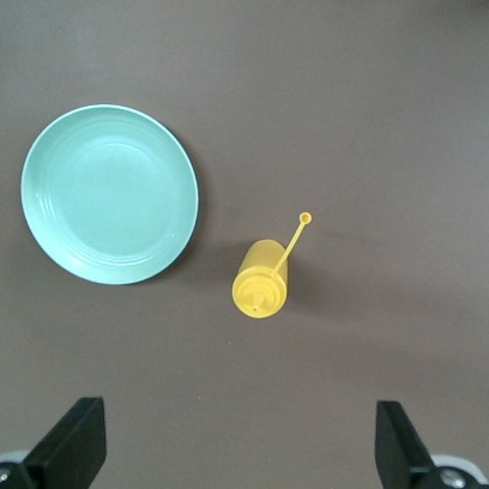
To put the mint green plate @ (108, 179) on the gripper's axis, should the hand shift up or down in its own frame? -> Move up.
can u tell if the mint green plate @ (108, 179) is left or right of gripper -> Looks like left.
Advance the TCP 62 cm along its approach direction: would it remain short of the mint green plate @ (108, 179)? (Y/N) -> N.
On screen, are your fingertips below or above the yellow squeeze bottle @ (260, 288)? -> The fingertips appear below the yellow squeeze bottle @ (260, 288) in the camera image.
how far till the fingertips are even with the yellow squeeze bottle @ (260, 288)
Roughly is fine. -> It's 23 cm.
